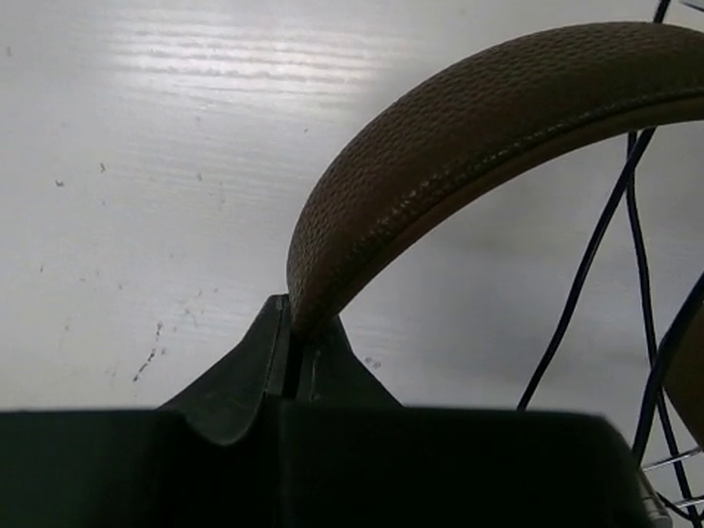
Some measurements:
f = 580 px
Compared with the spot at pixel (89, 347), is the spot at pixel (381, 36) closer to the camera? Return a boolean.

True

What is the depth value of the spot at pixel (676, 381)? (in centimeters)

18.2

How far does the camera sit from the spot at pixel (496, 127)? (in centimeters)

9.7

Farther one, the spot at pixel (557, 204) or the spot at pixel (366, 387)?

spot at pixel (557, 204)

